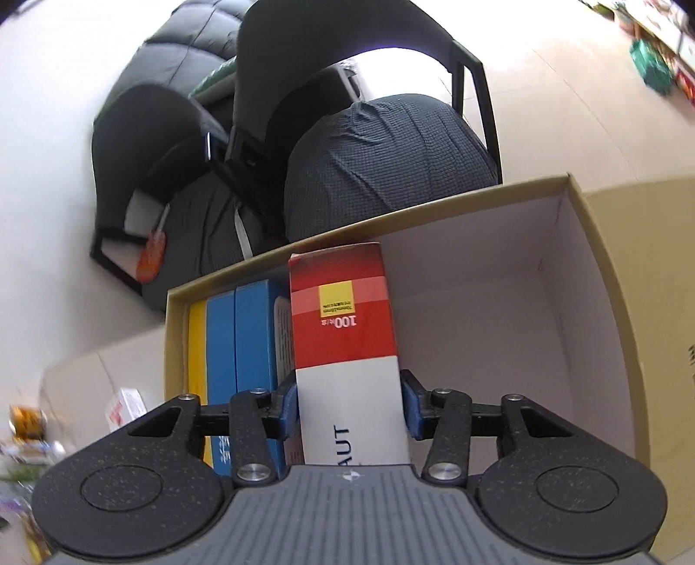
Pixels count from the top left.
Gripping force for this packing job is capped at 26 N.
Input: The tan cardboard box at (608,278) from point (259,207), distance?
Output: About 69.7 cm apart.
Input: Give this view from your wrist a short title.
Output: Gripper around a carton
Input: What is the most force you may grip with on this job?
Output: 26 N
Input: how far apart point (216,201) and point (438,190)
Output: ~59.5 cm
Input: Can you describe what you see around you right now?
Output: My gripper is positioned around a red and white carton in an open cardboard box with a pale interior. Blue and yellow packages stand to the left of the carton, while the right part of the box is empty. Beyond the box are dark chairs on a light tiled floor.
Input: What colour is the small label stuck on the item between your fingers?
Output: Yellow
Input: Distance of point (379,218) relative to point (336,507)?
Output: 12.2 cm or so.
